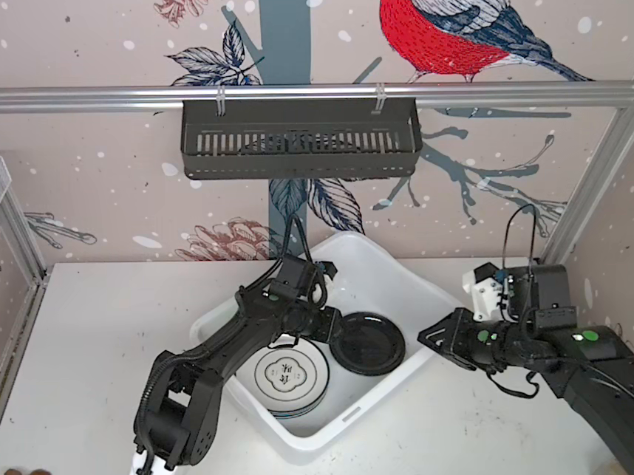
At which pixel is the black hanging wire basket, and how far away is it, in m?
(223, 139), 0.956 m
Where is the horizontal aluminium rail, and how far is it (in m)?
(292, 97), 0.923 m
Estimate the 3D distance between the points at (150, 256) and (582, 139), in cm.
93.1
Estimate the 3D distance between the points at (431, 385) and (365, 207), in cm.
40.7
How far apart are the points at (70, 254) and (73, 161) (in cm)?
25.6
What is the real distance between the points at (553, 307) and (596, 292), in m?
0.596
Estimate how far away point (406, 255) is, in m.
1.260
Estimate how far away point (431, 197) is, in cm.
114.5
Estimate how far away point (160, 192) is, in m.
1.125
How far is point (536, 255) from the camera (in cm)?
125.8
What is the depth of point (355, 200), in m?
1.156
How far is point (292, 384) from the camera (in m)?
1.003
